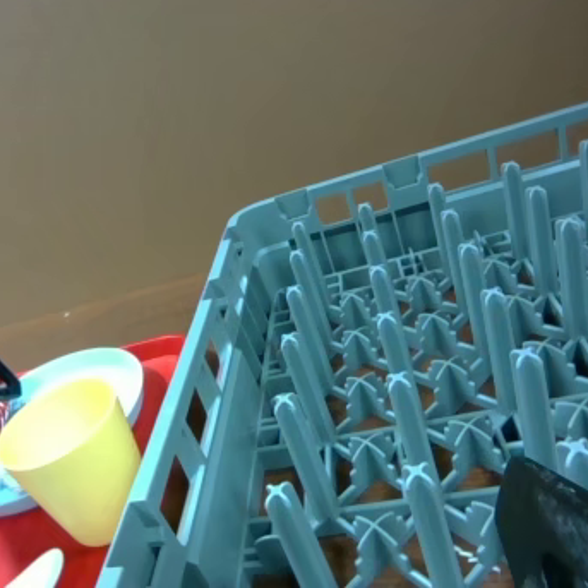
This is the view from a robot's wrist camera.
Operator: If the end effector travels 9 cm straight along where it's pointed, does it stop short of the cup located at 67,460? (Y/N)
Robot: Y.
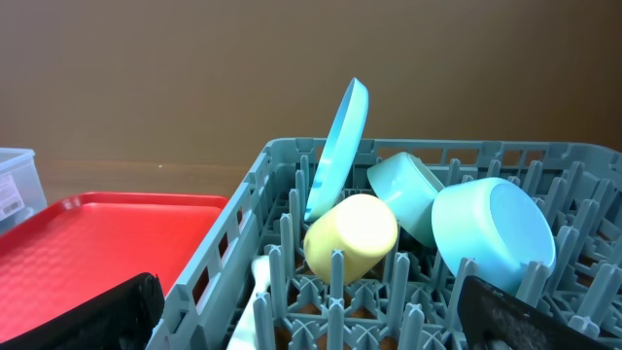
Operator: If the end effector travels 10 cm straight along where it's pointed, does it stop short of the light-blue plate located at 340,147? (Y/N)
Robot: Y.
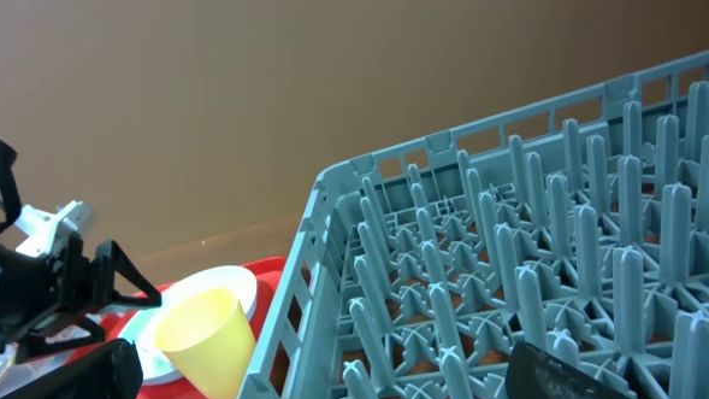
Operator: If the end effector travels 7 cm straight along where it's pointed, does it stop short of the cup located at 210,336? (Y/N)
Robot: Y.
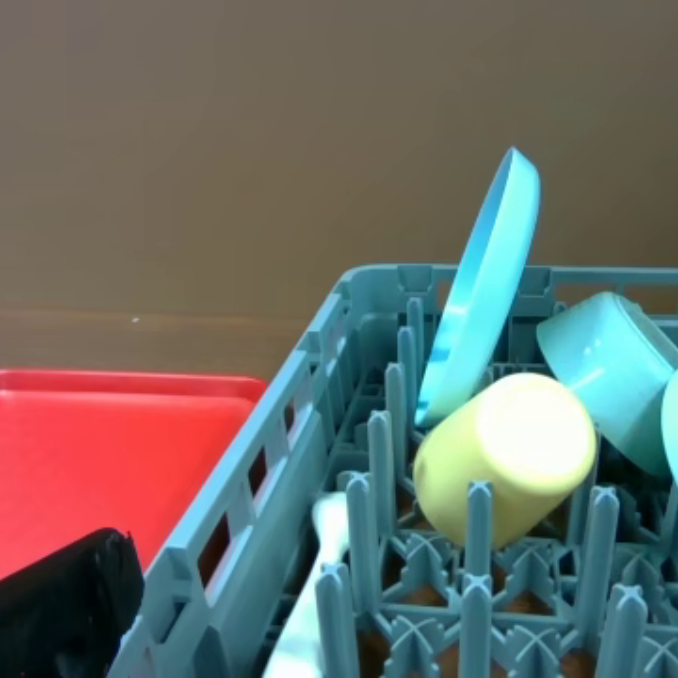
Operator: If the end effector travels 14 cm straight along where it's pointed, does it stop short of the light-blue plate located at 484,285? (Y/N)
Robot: Y.
